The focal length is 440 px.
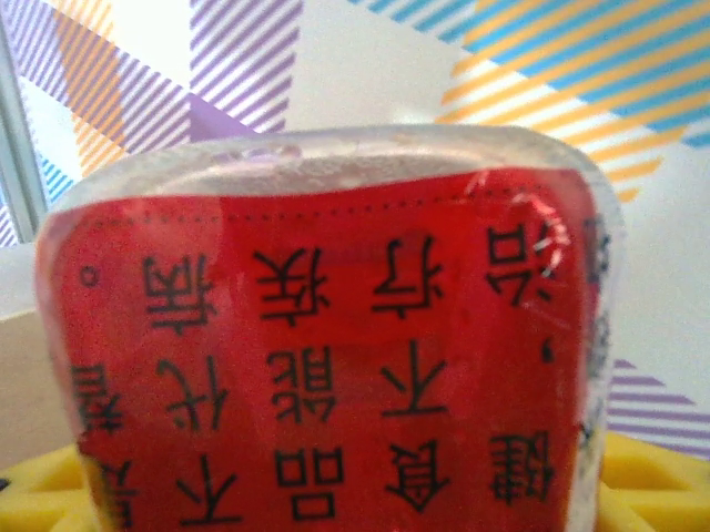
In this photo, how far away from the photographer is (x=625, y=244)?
0.17m

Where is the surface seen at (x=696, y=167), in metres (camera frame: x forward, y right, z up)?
(0.151, 0.121, 0.035)

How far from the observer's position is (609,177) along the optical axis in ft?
0.55

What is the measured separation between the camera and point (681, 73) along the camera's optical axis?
0.14 metres

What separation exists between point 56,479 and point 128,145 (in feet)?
1.21

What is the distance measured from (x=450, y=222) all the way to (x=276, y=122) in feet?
0.75

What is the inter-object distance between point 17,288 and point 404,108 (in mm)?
186

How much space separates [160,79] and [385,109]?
18.8cm

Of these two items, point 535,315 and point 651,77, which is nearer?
point 535,315

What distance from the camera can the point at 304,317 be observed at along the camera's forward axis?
0.05 meters

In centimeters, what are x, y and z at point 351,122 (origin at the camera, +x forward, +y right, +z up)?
(22.8, 0.1, 7.6)

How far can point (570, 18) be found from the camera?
0.15m

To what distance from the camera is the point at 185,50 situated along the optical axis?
0.919 ft

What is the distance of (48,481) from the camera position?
63mm

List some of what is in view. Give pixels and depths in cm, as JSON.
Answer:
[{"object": "red label bearing black characters", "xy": [322, 355], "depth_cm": 5.5}]

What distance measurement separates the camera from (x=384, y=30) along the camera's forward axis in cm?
19.7

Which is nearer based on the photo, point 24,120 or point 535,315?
point 535,315

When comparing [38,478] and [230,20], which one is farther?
[230,20]
